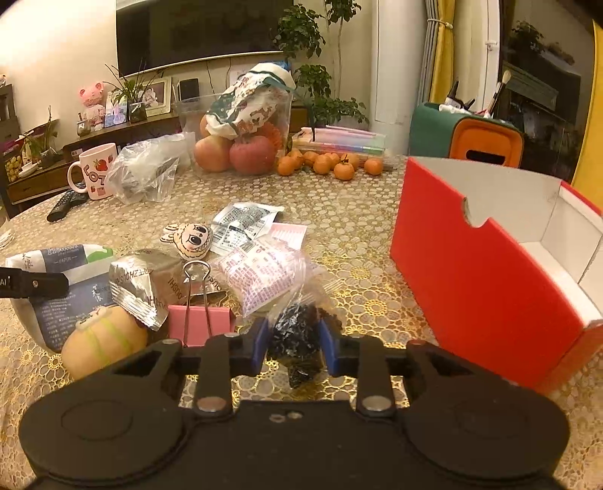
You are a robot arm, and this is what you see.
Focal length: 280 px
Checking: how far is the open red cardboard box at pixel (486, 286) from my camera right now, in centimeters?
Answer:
I'd say 14.2 cm.
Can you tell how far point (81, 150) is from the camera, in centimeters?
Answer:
139.6 cm or so.
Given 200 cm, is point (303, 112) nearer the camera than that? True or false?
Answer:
True
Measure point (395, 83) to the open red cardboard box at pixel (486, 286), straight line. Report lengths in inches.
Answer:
I get 62.7 in.
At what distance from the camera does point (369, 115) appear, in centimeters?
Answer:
Looks like 156.4 cm.
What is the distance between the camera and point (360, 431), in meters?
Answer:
The depth is 0.048 m.
